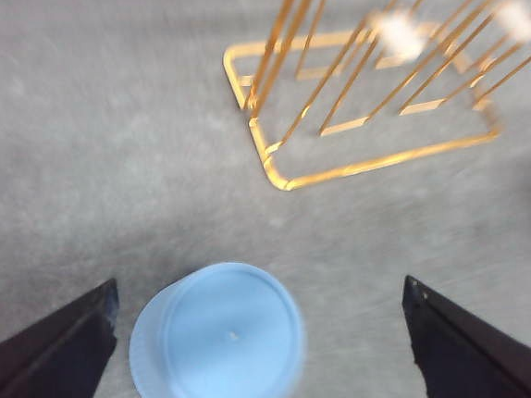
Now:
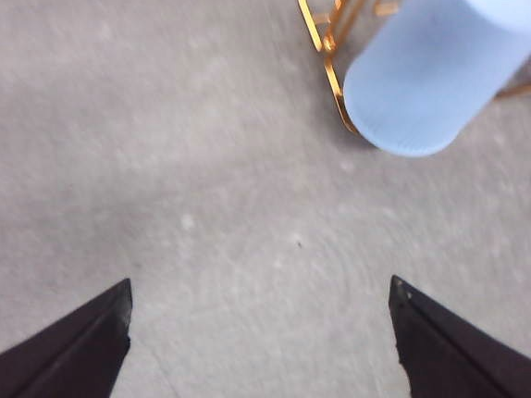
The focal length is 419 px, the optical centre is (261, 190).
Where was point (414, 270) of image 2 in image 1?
[349, 330]
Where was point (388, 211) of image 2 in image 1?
[319, 268]
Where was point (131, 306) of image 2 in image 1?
on the gripper
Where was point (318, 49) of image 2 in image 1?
[242, 107]
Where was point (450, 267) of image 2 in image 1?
[384, 325]
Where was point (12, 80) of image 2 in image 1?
out of view
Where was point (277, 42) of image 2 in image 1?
[202, 101]
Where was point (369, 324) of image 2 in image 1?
[305, 394]
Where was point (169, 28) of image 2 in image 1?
[89, 85]
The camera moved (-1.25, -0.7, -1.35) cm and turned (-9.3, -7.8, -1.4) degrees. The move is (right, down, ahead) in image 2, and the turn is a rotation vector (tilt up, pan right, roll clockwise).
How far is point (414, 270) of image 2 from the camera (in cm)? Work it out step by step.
Match in image 1: (349, 330)
Lens distortion: small
Corrected for the turn = (349, 330) rotated by (9.3, 7.8, 1.4) degrees = (403, 264)
Parallax in x = 403 − 414 = -11 px
Pixels from centre = 403 − 261 = 142 px
Depth = (focal length × move right − pixels from centre × move ahead) / parallax = (419 × (-1.25) − 142 × (-1.35)) / (-11) = (-523.75 − (-191.7)) / (-11) = -332.05 / (-11) = 30.2 cm
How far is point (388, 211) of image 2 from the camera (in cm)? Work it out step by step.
Match in image 1: (319, 268)
Lens distortion: small
Corrected for the turn = (319, 268) rotated by (9.3, 7.8, 1.4) degrees = (376, 202)
Parallax in x = 376 − 388 = -12 px
Pixels from centre = 376 − 261 = 115 px
Depth = (focal length × move right − pixels from centre × move ahead) / parallax = (419 × (-1.25) − 115 × (-1.35)) / (-12) = (-523.75 − (-155.25)) / (-12) = -368.5 / (-12) = 30.7 cm
